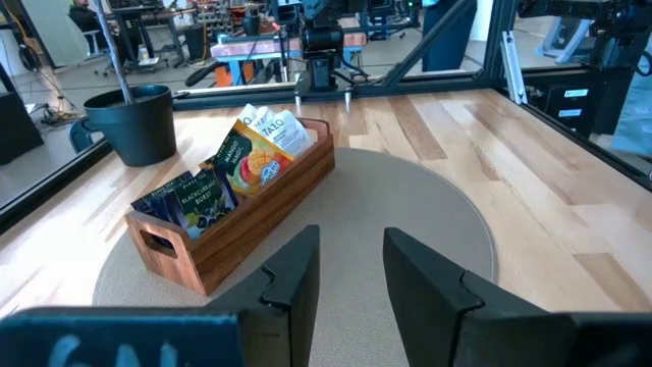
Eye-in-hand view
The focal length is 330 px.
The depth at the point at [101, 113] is 44.6cm.
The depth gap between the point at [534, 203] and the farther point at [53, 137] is 290.2cm.
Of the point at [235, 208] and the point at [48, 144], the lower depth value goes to the point at [235, 208].
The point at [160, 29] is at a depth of 405.5cm.
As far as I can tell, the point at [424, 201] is 36.0cm from the camera.
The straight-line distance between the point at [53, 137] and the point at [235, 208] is 401.1cm.
